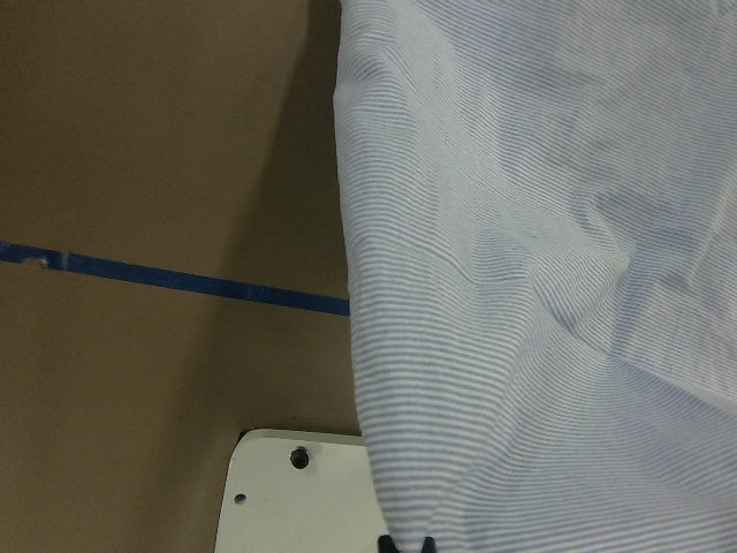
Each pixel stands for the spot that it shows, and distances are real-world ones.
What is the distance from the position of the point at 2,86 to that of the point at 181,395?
0.19 m

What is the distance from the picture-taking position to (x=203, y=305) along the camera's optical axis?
306mm

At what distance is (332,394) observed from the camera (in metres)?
0.33

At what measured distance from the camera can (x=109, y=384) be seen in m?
0.30

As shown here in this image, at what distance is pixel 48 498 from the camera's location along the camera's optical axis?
0.30 meters

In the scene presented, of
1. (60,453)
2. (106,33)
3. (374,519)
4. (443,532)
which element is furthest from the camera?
(374,519)

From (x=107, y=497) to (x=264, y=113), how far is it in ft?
0.78

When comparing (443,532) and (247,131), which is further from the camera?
(247,131)

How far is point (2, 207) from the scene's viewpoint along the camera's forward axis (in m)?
0.28

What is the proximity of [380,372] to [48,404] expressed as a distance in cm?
22.7

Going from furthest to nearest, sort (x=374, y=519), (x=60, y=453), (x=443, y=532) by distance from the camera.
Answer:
(x=374, y=519), (x=60, y=453), (x=443, y=532)

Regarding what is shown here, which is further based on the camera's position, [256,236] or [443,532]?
[256,236]

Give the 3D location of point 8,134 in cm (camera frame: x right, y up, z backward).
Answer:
(-18.5, 7.5, -27.3)

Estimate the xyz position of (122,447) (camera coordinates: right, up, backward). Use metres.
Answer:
(-0.142, -0.097, -0.308)

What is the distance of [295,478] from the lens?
329 mm

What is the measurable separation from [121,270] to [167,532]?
0.527ft

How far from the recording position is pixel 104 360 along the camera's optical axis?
0.981ft

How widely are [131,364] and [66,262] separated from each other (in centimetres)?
6.6

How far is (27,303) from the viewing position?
287 mm

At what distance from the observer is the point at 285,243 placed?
1.018 feet

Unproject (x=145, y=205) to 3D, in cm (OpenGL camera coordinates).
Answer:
(-12.2, 4.0, -29.2)

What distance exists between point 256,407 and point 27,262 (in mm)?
148

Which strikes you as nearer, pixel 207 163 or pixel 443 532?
pixel 443 532
